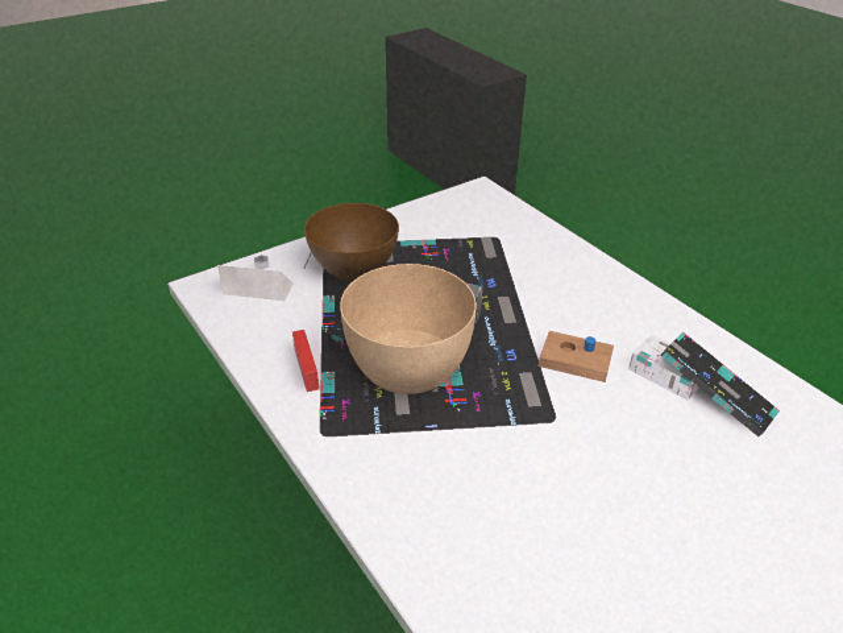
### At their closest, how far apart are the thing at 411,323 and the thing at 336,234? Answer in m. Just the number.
0.095

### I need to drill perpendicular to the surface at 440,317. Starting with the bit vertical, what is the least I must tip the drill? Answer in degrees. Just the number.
70

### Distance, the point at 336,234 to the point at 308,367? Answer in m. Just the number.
0.366

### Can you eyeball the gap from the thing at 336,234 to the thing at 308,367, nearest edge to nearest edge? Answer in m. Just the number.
0.152

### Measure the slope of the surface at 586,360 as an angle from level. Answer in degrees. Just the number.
1

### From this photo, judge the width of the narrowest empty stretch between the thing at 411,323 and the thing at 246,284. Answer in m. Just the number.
0.170

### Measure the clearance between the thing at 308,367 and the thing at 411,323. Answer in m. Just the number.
0.055

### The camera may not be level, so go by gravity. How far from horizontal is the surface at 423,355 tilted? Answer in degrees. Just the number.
88

